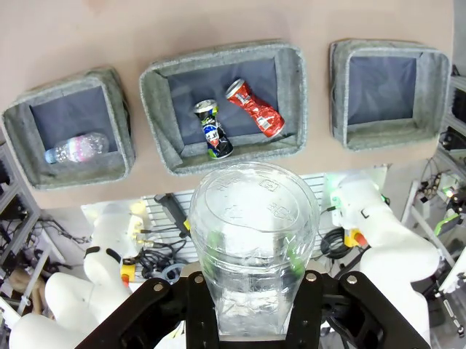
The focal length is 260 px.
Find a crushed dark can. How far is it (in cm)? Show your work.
Location: (206, 109)
Edges: (202, 100), (223, 157)
Size in the image = √((223 − 202)² + (157 − 100)²) = 61 px
True size ≈ 12.0 cm
Depth = focal length × true size ÷ size in the image = 260 × 12.0 ÷ 61 = 51.1 cm
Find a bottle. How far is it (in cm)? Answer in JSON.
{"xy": [81, 148], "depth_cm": 49.3}
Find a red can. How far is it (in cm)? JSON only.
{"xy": [271, 123], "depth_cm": 50.4}
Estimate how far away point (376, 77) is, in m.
0.50
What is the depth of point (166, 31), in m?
0.43
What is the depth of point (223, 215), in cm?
10.1
